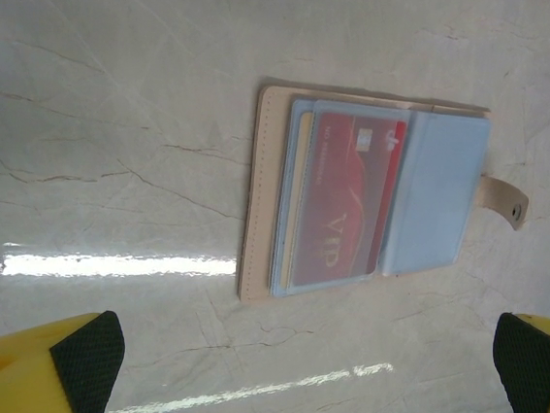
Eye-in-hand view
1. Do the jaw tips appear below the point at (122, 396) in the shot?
No
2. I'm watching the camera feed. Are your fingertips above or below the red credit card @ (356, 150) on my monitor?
Below
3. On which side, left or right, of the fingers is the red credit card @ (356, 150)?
right
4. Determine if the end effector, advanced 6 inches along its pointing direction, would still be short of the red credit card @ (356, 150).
No
